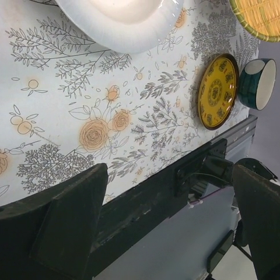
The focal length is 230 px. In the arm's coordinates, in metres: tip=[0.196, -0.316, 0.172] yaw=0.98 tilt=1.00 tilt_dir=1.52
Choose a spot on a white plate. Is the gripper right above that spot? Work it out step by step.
White plate: pixel (121, 20)
Where the gripper would land: (52, 121)
Error right in the picture ≈ 0.075 m
Error up in the picture ≈ 0.094 m
Picture right, in the arm's axes = (cos(yaw), sin(yaw)) = (cos(0.98), sin(0.98)) = (0.557, 0.830)
Picture up, in the arm's axes = (-sin(yaw), cos(yaw)) = (-0.830, 0.557)
Move = error right × picture right + error up × picture up = 0.075 × (0.557, 0.830) + 0.094 × (-0.830, 0.557) = (-0.036, 0.115) m
Target = tip + move = (0.196, -0.316) + (-0.036, 0.115) = (0.160, -0.201) m
Distance to move = √((-0.036)² + 0.115²) = 0.121 m
Lined up (within 0.02 m)? 0.121 ≥ 0.02, so no
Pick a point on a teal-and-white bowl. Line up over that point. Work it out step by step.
Teal-and-white bowl: pixel (259, 82)
Where the gripper would land: (52, 121)
Error right in the picture ≈ 0.394 m
Error up in the picture ≈ -0.007 m (measured parallel to the ground, though from here the point appears above the landing spot)
Picture right, in the arm's axes = (cos(yaw), sin(yaw)) = (cos(0.98), sin(0.98)) = (0.557, 0.830)
Picture up, in the arm's axes = (-sin(yaw), cos(yaw)) = (-0.830, 0.557)
Move = error right × picture right + error up × picture up = 0.394 × (0.557, 0.830) + (-0.007) × (-0.830, 0.557) = (0.225, 0.323) m
Target = tip + move = (0.196, -0.316) + (0.225, 0.323) = (0.421, 0.007) m
Distance to move = √(0.225² + 0.323²) = 0.394 m
Lined up before the move (within 0.02 m)? 0.394 ≥ 0.02, so no
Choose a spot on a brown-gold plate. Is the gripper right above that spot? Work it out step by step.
Brown-gold plate: pixel (217, 90)
Where the gripper would land: (52, 121)
Error right in the picture ≈ 0.328 m
Error up in the picture ≈ -0.022 m (measured parallel to the ground, though from here the point appears above the landing spot)
Picture right, in the arm's axes = (cos(yaw), sin(yaw)) = (cos(0.98), sin(0.98)) = (0.557, 0.830)
Picture up, in the arm's axes = (-sin(yaw), cos(yaw)) = (-0.830, 0.557)
Move = error right × picture right + error up × picture up = 0.328 × (0.557, 0.830) + (-0.022) × (-0.830, 0.557) = (0.201, 0.260) m
Target = tip + move = (0.196, -0.316) + (0.201, 0.260) = (0.397, -0.056) m
Distance to move = √(0.201² + 0.260²) = 0.329 m
Lined up (within 0.02 m)? 0.329 ≥ 0.02, so no
